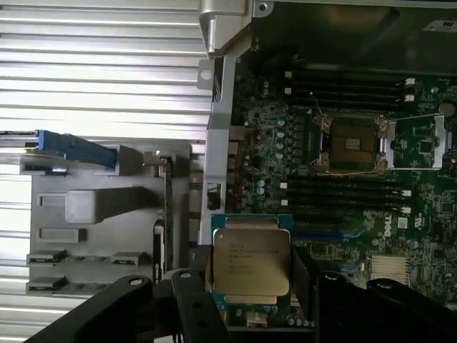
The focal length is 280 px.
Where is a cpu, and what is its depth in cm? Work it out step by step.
Location: (251, 261)
Endpoints: (251, 304), (252, 215)
Span in pixels = √((252 − 251)² + (304 − 215)²) = 89 px
Real span ≈ 4.3 cm
Depth = focal length × real span / span in pixels = 280 × 4.3 / 89 = 13.5 cm
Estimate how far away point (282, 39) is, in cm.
29.0
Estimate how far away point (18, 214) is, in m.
0.39
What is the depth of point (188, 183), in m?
0.38
